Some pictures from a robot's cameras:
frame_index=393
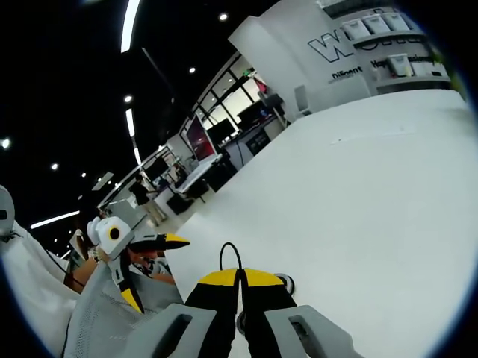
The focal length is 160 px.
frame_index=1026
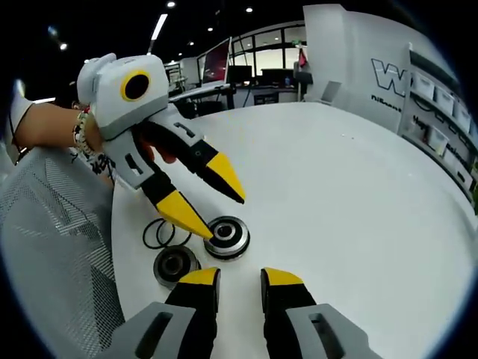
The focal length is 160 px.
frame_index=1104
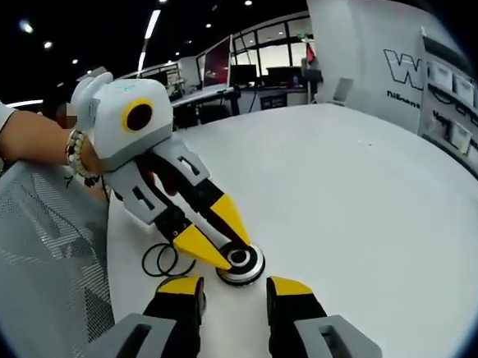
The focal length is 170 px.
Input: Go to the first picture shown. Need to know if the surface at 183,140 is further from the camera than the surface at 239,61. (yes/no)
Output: yes
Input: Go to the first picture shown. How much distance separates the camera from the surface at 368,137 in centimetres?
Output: 33cm
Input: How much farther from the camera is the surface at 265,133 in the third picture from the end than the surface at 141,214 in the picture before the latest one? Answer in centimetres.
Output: 212cm
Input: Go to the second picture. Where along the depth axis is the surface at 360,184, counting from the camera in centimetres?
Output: 21cm
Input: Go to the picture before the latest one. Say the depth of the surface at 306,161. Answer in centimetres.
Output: 27cm
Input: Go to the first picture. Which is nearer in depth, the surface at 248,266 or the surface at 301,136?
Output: the surface at 248,266
